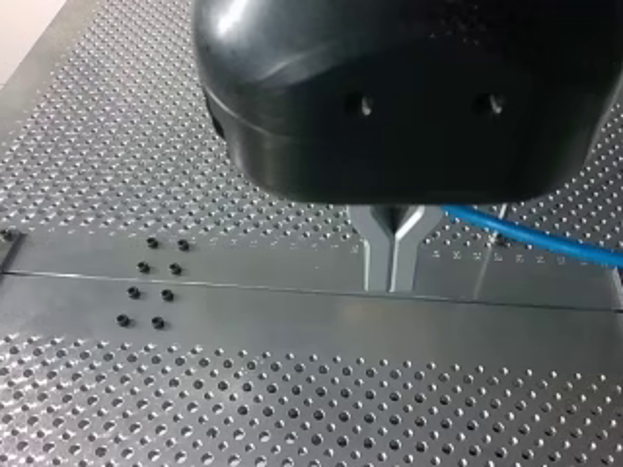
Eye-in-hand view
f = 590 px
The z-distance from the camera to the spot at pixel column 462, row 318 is 52 centimeters.
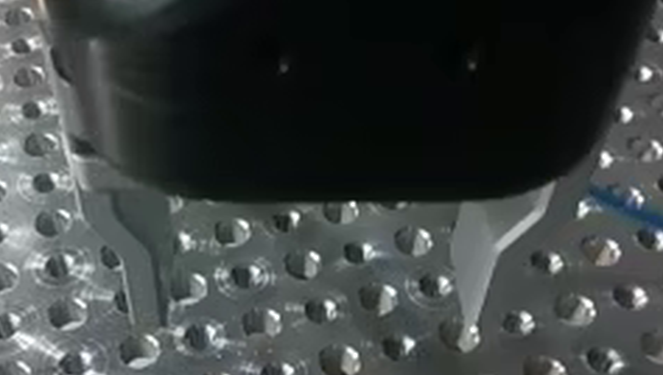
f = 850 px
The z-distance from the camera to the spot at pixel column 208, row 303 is 19 centimeters.
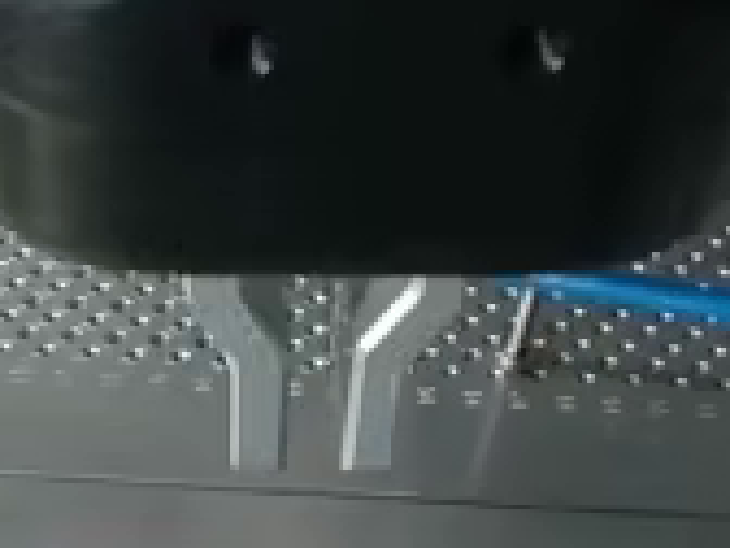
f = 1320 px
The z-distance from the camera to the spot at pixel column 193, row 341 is 59 centimeters.
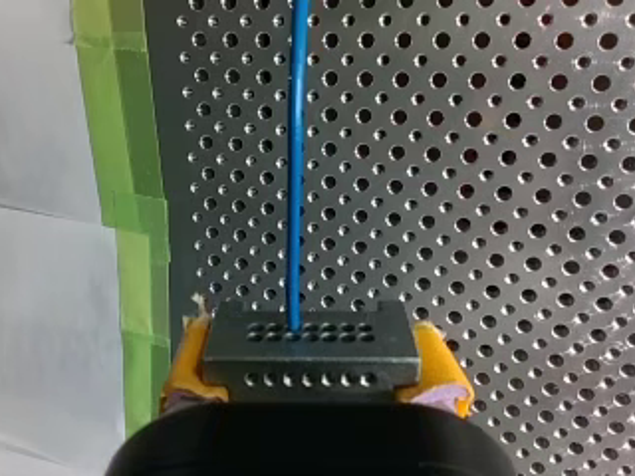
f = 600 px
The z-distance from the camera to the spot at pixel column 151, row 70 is 37 centimeters.
